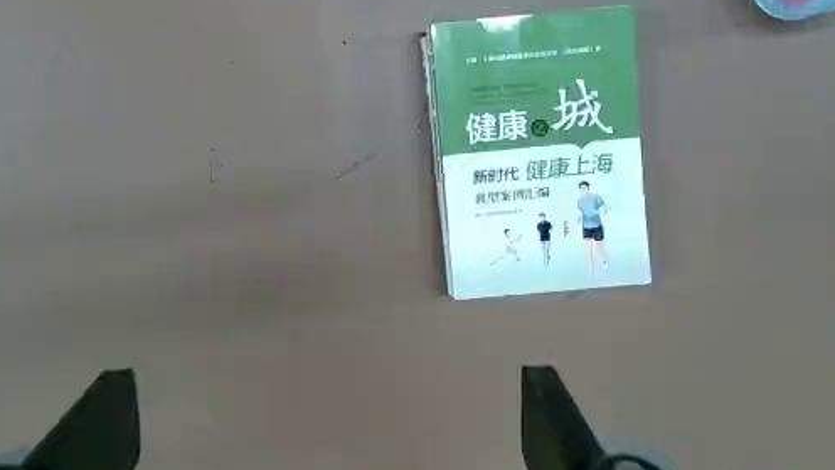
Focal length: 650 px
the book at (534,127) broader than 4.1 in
Yes.

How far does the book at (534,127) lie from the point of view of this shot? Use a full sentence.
From the viewpoint of this photo, the book at (534,127) is 556 mm away.

